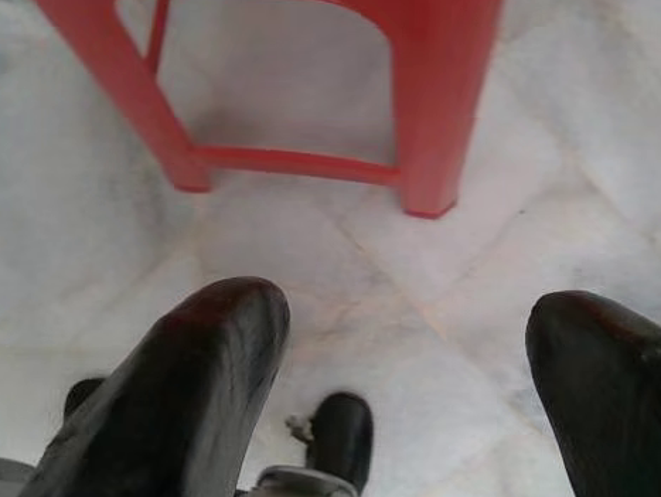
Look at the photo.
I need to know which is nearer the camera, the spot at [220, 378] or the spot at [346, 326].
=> the spot at [220, 378]
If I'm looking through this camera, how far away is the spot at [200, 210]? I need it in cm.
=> approx. 67.3 centimetres
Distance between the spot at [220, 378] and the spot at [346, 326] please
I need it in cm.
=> approx. 58.0 centimetres
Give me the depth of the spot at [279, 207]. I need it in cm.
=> approx. 66.6 centimetres
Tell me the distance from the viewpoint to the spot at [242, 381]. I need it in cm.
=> approx. 8.0 centimetres
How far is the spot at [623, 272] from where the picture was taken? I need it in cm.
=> approx. 63.4 centimetres
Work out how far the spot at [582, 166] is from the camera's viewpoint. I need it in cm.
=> approx. 65.1 centimetres
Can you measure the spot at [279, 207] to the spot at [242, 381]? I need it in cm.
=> approx. 59.2 centimetres
